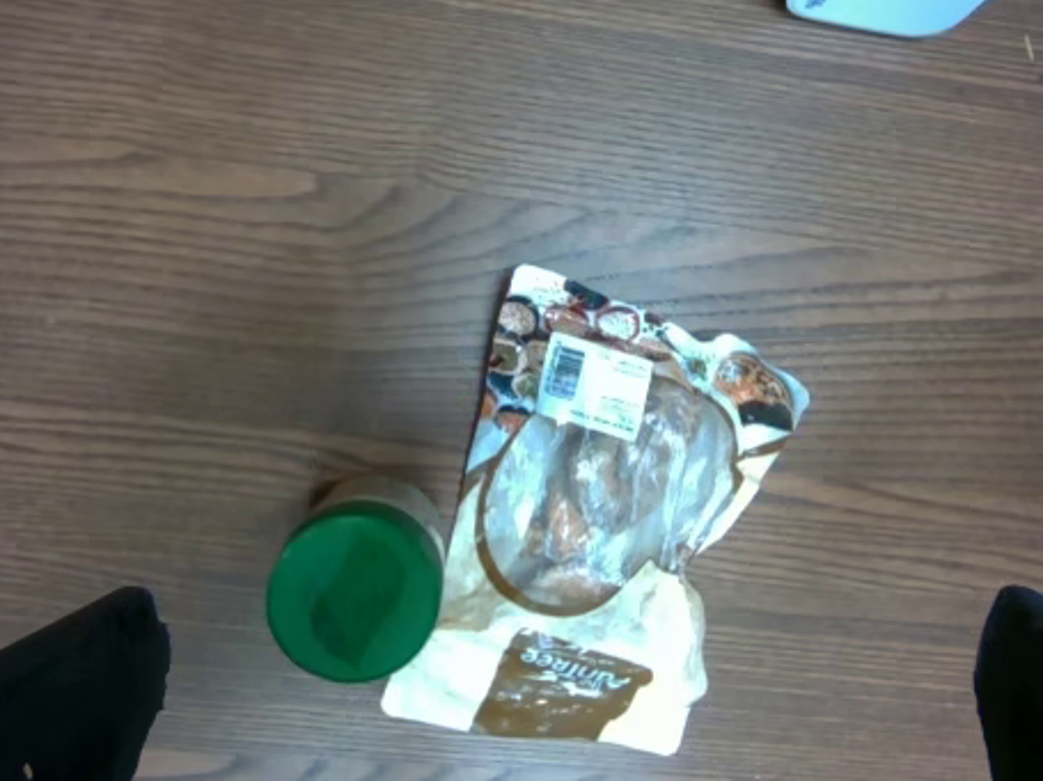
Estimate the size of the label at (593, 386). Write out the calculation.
Actual span ≈ 4.8 cm
Endpoints: (543, 372), (644, 401)
Apparent span = √((644 − 543)² + (401 − 372)²) = 105 px
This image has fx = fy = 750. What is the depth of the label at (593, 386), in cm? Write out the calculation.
Depth = focal length × actual span / apparent span = 750 × 4.8 / 105 = 34.3 cm
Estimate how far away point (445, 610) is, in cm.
35.5
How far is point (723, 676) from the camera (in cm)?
38.5
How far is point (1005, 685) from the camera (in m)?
0.072
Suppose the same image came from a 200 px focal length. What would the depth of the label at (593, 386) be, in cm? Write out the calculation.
Depth = focal length × actual span / apparent span = 200 × 4.8 / 105 = 9.1 cm
